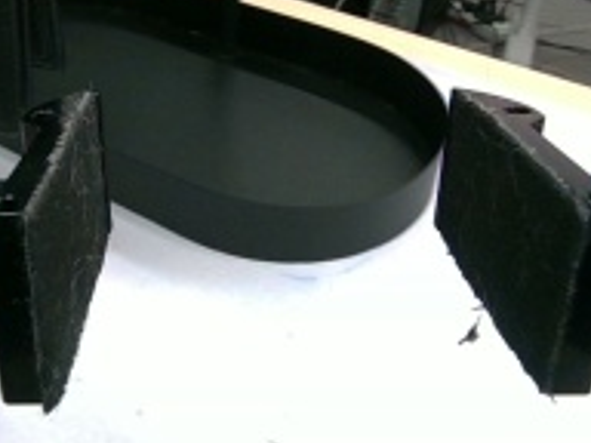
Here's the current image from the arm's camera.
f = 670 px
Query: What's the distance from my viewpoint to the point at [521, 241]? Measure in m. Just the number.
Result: 0.093
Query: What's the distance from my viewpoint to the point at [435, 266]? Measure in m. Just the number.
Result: 0.281
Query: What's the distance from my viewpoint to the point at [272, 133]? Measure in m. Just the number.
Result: 0.338
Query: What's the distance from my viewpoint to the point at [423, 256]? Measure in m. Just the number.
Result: 0.283
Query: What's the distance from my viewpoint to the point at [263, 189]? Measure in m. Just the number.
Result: 0.304
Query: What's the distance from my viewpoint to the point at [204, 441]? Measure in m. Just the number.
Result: 0.209
